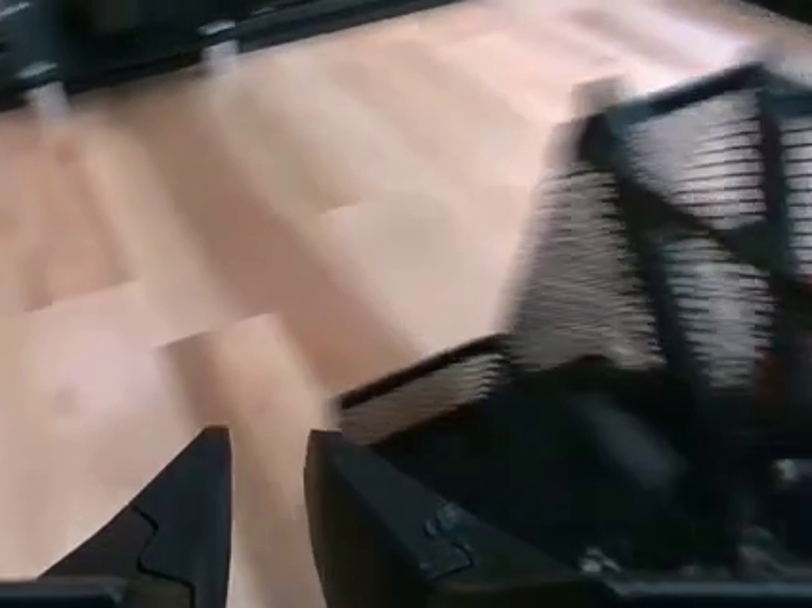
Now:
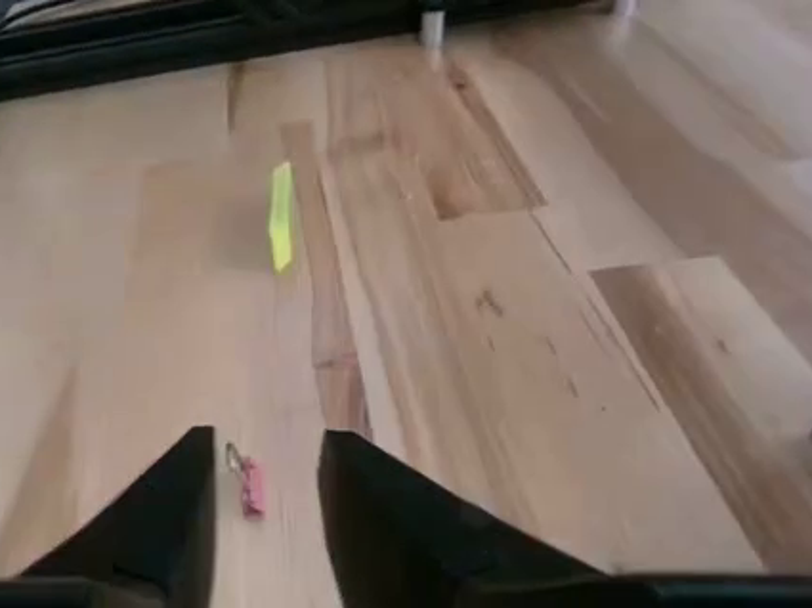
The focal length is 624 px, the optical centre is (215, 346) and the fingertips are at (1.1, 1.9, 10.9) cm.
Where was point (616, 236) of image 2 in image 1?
[189, 305]
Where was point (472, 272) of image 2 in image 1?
[54, 366]
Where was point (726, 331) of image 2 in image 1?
[266, 393]
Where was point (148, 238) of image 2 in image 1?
out of view
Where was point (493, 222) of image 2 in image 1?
[81, 306]
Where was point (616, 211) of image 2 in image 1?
[192, 278]
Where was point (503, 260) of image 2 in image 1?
[85, 348]
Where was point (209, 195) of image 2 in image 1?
out of view
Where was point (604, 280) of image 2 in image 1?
[172, 354]
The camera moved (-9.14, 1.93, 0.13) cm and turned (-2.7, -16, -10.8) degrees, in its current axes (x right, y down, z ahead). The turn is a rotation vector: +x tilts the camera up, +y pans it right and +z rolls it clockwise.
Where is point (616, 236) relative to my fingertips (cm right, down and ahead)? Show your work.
Match in image 1: (189, 305)
Lens distortion: small
Corrected for the turn = (189, 305) rotated by (2.7, 16, 10.8) degrees = (377, 286)
Shift in x = 377 − 616 = -239 px
Pixels from centre = 377 − 215 = 162 px
Depth = (focal length × move right − pixels from centre × move ahead) / shift = (624 × (-9.14) − 162 × 0.13) / (-239) = (-5703.36 − 21.06) / (-239) = -5724.42 / (-239) = 24.0 cm
Right of the camera ≈ 15.6 cm
Down from the camera ≈ -4.3 cm
Offset = (right, down, depth) − fingertips = (15.6, -4.3, 24.0) − (1.1, 1.9, 10.9) = (14.5, -6.2, 13.1) cm
If I closed now, would that point be between the fingertips? no
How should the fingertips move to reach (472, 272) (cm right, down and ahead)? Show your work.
Match in image 1: (54, 366)
Lens distortion: small
Corrected for the turn = (54, 366) rotated by (2.7, 16, 10.8) degrees = (233, 323)
Shift in x = 233 − 472 = -239 px
Pixels from centre = 233 − 215 = 18 px
Depth = (focal length × move right − pixels from centre × move ahead) / shift = (624 × (-9.14) − 18 × 0.13) / (-239) = (-5703.36 − 2.34) / (-239) = -5705.7 / (-239) = 23.9 cm
Right of the camera = (x − centre x) × depth / focal length = (472 − 215) × 23.9 / 624 = 9.8 cm
Down from the camera = (y − centre y) × depth / focal length = (272 − 346) × 23.9 / 624 = -2.8 cm
Offset = (right, down, depth) − fingertips = (9.8, -2.8, 23.9) − (1.1, 1.9, 10.9) = (8.7, -4.7, 13.0) cm
If I closed now, would that point be between the fingertips? no
